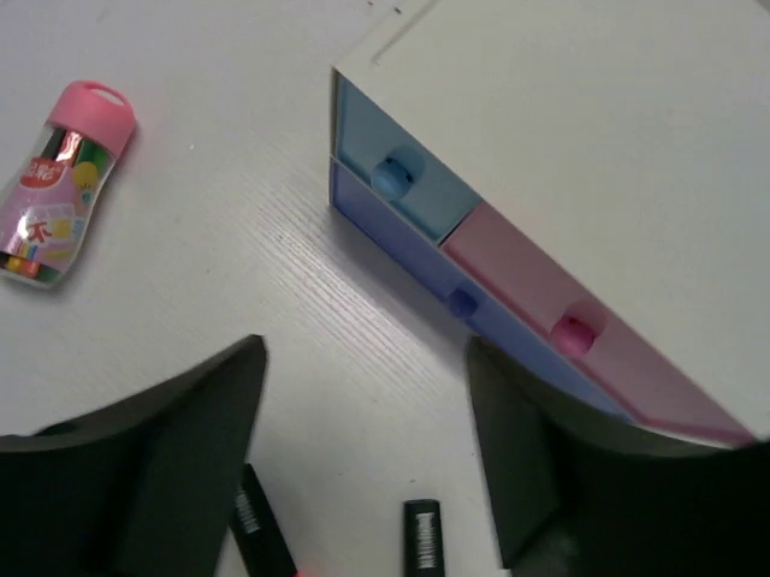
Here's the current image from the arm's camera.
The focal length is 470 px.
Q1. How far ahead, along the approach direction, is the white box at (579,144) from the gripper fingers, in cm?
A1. Approximately 8.6 centimetres

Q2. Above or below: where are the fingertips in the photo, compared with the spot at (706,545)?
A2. Above

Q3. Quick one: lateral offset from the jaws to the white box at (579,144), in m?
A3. 0.084 metres to the right

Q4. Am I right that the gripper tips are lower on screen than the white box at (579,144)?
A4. Yes

